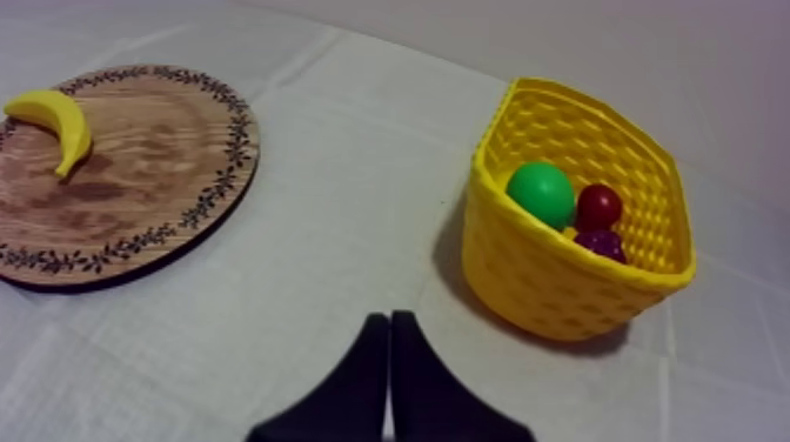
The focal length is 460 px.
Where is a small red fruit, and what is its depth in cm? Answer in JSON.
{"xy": [598, 206], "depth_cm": 40.3}
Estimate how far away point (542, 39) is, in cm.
57.1
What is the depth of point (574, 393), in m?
0.30
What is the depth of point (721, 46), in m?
0.50
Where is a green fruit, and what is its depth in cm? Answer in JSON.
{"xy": [539, 185], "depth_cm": 38.0}
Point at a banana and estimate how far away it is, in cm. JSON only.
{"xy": [45, 108], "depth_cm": 32.9}
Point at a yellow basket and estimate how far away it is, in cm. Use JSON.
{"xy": [557, 289], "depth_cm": 27.9}
